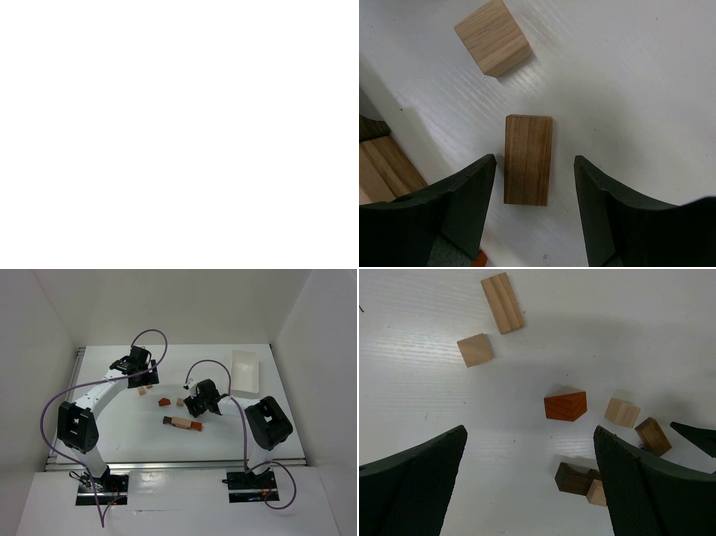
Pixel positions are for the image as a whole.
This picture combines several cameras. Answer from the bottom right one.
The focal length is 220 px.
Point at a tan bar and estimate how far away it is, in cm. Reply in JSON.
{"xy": [502, 303], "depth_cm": 24.2}
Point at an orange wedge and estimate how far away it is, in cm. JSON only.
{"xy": [566, 405], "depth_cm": 27.5}
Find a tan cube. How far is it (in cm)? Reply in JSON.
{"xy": [475, 350], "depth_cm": 23.6}
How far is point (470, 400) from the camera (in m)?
0.28
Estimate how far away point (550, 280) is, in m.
0.26
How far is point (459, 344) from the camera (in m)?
0.23
